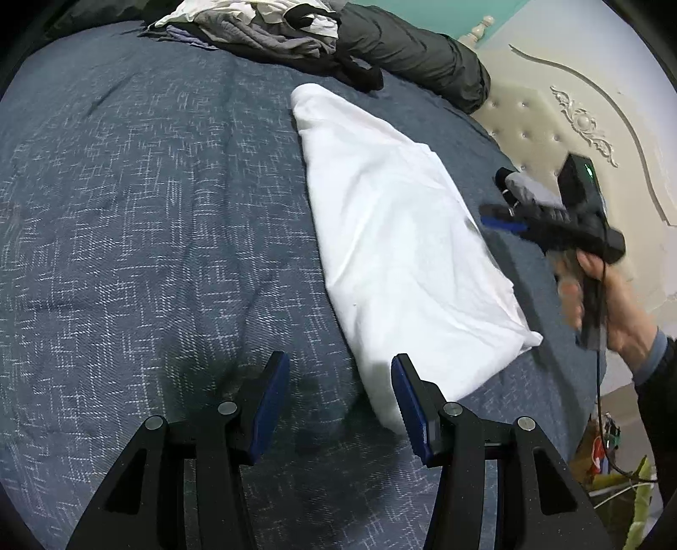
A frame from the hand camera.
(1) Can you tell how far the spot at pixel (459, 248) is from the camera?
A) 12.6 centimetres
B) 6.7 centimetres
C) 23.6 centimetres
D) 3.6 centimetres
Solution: C) 23.6 centimetres
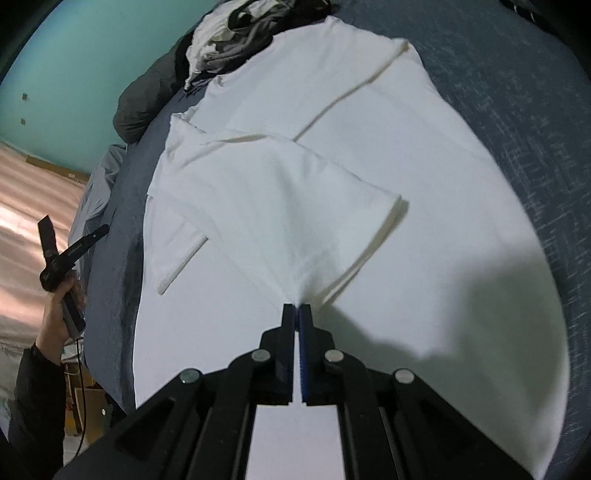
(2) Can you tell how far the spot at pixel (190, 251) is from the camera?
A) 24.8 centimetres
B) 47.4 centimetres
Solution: A) 24.8 centimetres
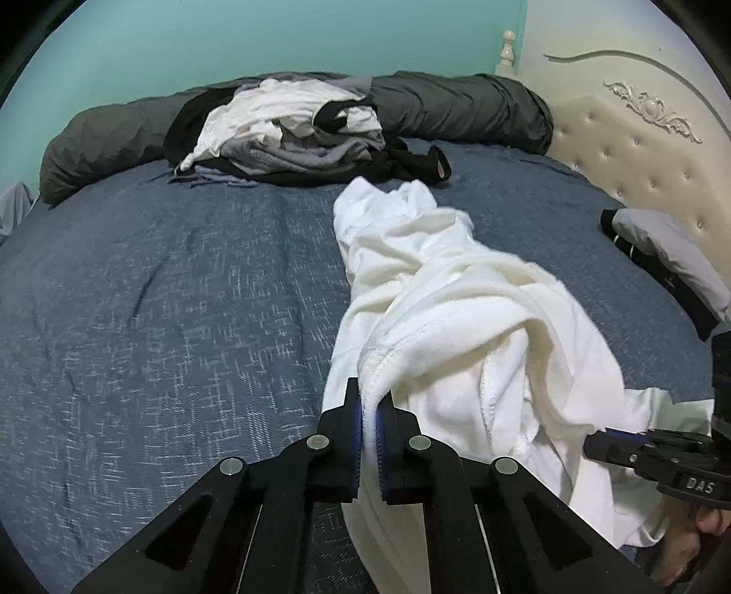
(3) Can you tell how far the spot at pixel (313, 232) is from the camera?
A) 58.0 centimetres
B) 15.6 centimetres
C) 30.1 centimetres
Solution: C) 30.1 centimetres
